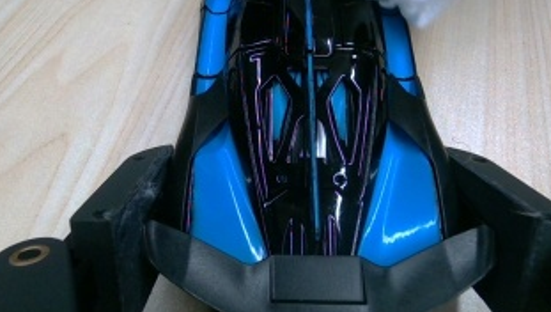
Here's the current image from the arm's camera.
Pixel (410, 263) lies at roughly 7 centimetres from the camera.
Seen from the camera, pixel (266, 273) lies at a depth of 6 centimetres.
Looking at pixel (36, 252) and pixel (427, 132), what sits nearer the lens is pixel (36, 252).
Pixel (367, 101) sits 8 centimetres from the camera.
